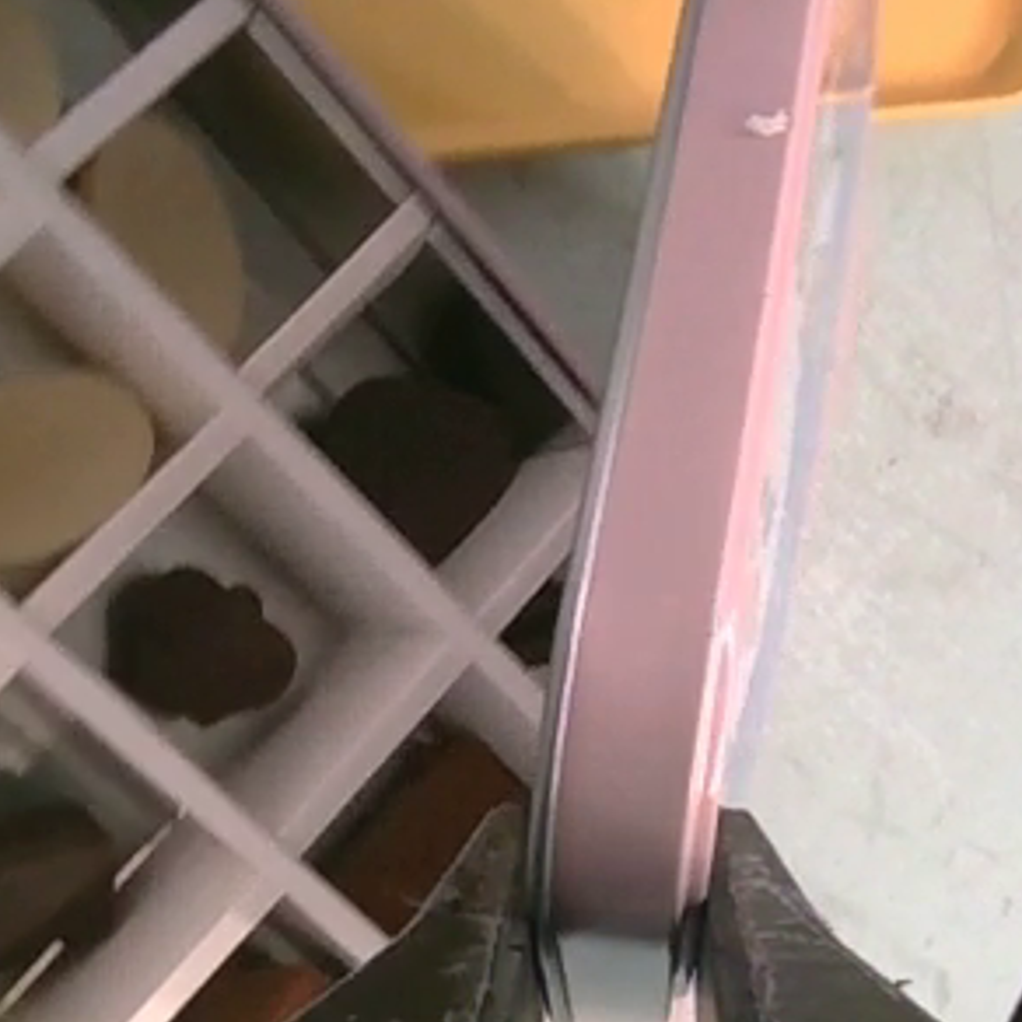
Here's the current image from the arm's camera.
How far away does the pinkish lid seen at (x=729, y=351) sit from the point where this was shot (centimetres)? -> About 11.7 centimetres.
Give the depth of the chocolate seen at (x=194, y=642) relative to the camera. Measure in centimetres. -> About 24.4 centimetres.
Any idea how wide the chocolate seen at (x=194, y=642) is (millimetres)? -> About 29 millimetres.
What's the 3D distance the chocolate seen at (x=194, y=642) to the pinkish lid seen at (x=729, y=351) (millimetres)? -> About 151 millimetres.
